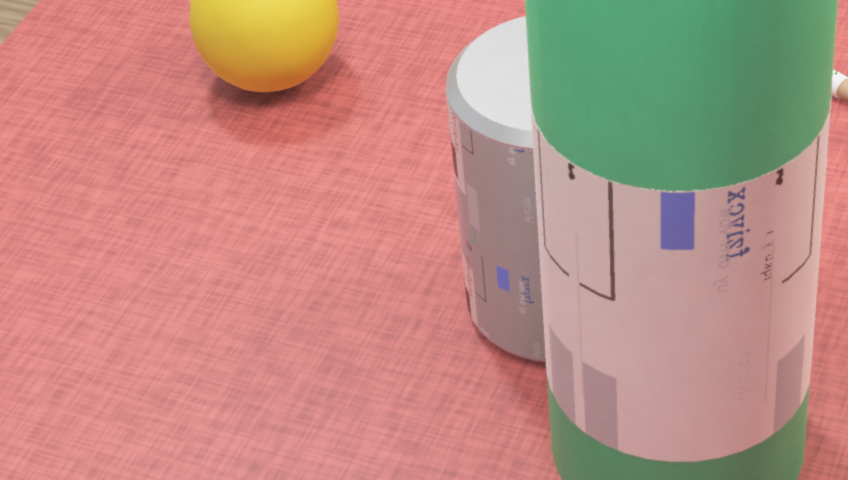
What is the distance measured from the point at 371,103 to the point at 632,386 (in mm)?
269

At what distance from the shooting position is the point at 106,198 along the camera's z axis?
794mm

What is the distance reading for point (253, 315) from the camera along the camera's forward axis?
0.735 m

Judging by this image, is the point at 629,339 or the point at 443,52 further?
the point at 443,52

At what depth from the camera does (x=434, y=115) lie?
2.675 ft

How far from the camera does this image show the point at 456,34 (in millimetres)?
857

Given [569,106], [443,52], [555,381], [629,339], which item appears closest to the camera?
[569,106]

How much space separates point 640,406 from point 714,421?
24mm

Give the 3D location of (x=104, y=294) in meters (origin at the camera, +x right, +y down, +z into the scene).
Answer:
(-0.125, 0.021, 0.751)

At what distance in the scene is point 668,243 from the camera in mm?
548

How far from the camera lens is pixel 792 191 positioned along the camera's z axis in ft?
1.800

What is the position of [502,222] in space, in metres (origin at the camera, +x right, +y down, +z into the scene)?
(0.027, -0.006, 0.659)

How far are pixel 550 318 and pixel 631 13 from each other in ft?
0.466

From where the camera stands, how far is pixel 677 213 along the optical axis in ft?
1.771

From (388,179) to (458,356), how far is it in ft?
0.350

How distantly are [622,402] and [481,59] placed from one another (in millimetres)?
135

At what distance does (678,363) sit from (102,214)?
29.7cm

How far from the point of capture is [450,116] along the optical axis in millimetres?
655

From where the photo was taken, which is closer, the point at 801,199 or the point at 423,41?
the point at 801,199

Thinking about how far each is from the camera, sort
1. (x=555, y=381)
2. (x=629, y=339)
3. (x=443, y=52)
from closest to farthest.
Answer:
(x=629, y=339) < (x=555, y=381) < (x=443, y=52)

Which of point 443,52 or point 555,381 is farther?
point 443,52

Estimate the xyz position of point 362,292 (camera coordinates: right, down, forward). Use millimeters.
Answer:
(-24, 20, 739)

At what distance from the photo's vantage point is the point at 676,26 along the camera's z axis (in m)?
0.496
